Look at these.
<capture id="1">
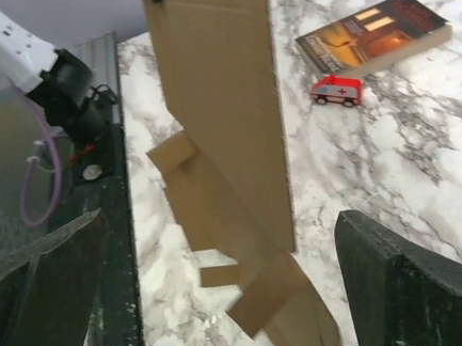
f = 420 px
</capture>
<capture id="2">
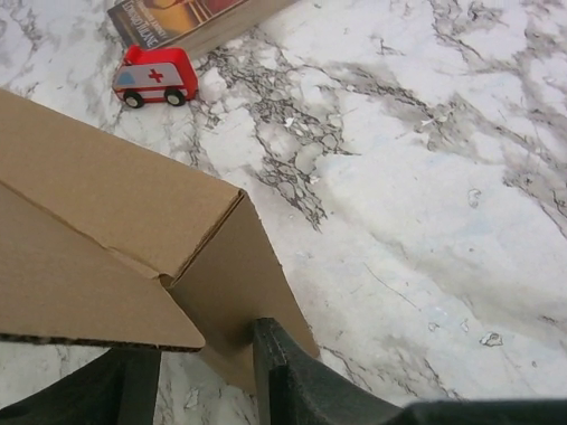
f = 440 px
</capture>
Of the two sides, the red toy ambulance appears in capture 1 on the right.
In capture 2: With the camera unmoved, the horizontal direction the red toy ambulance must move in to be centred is right.
